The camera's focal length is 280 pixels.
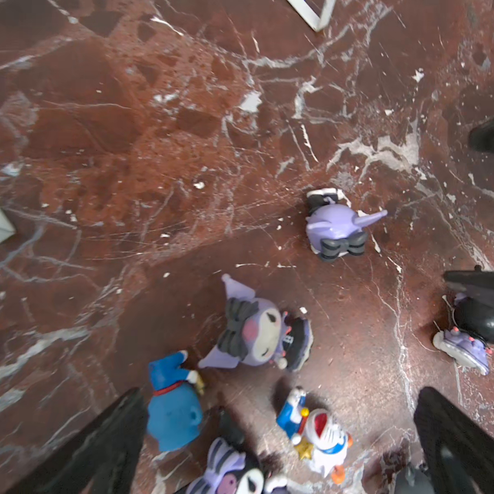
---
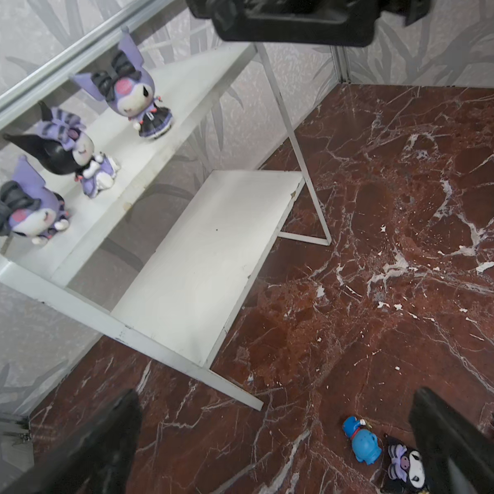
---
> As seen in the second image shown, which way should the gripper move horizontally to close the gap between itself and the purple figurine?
Left.
